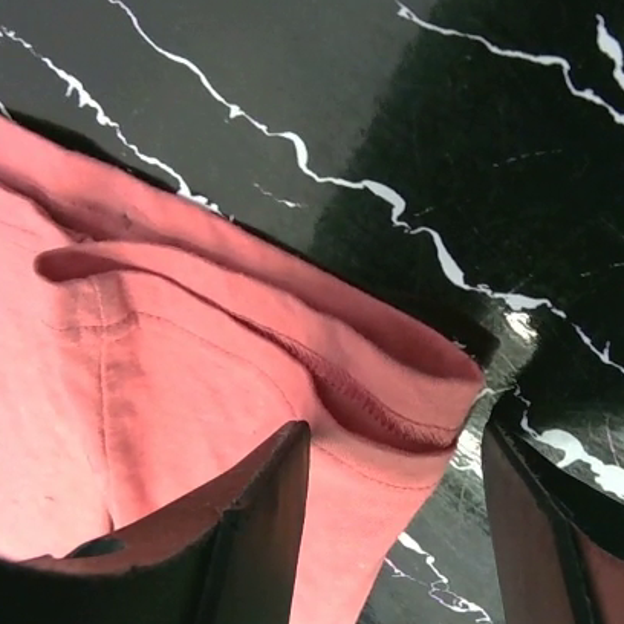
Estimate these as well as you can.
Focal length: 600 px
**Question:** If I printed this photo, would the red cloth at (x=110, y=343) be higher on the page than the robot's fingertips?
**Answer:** Yes.

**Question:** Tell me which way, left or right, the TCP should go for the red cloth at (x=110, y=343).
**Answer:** Should be left.

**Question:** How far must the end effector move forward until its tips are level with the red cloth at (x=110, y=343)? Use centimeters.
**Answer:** Still 2.7 cm.

